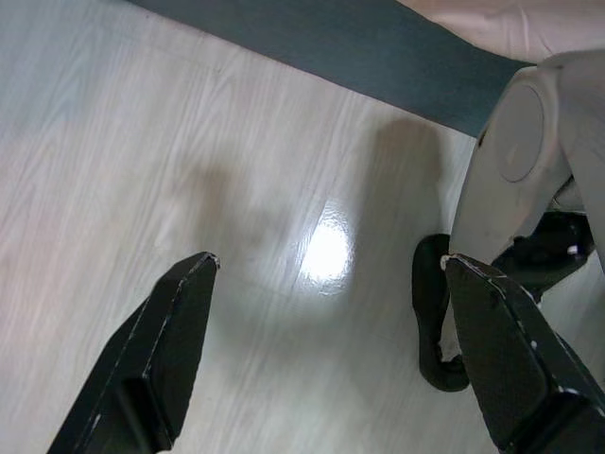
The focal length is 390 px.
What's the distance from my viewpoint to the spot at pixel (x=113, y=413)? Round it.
Approximately 0.06 metres

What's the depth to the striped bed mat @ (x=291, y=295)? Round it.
I'd need a view that shows the striped bed mat, and this one doesn't.

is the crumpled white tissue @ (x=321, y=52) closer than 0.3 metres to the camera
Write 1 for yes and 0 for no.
There isn't a crumpled white tissue in this view.

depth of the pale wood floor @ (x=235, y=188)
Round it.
Approximately 0.53 metres

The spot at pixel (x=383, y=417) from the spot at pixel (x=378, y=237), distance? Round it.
Approximately 0.25 metres

